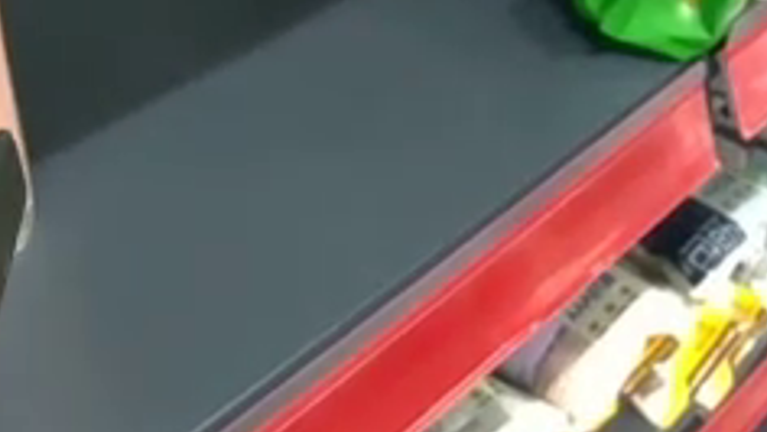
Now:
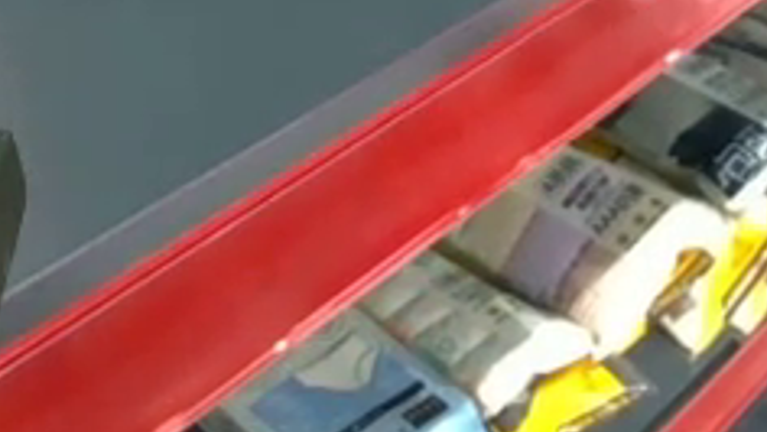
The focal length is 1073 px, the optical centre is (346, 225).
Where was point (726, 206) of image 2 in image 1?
[690, 294]
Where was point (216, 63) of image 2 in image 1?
[235, 299]
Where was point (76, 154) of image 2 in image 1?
[125, 392]
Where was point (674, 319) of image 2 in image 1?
[643, 398]
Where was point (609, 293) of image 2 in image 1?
[582, 377]
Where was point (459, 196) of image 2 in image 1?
[437, 397]
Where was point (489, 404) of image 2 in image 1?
out of view
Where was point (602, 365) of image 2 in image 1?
out of view
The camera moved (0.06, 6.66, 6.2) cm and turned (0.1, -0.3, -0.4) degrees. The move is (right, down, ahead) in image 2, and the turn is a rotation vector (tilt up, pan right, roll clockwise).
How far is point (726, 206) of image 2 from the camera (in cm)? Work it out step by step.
Same point in image 1: (690, 294)
Lens distortion: small
Corrected for the turn = (690, 294) rotated by (-0.1, 0.3, 0.4) degrees = (696, 298)
Disparity in y = 298 − 206 = 92 px
Pixels from centre = 298 − 225 = 73 px
Depth = (focal length × move down − pixels from centre × move ahead) / disparity = (1073 × 6.66 − 73 × 6.2) / 92 = (7146.18 − 452.6) / 92 = 6693.58 / 92 = 72.8 cm
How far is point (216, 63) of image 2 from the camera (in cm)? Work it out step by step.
Same point in image 1: (235, 299)
Lens distortion: small
Corrected for the turn = (235, 299) rotated by (-0.1, 0.3, 0.4) degrees = (240, 300)
Disparity in y = 300 − 63 = 237 px
Pixels from centre = 300 − 225 = 75 px
Depth = (focal length × move down − pixels from centre × move ahead) / disparity = (1073 × 6.66 − 75 × 6.2) / 237 = (7146.18 − 465) / 237 = 6681.18 / 237 = 28.2 cm
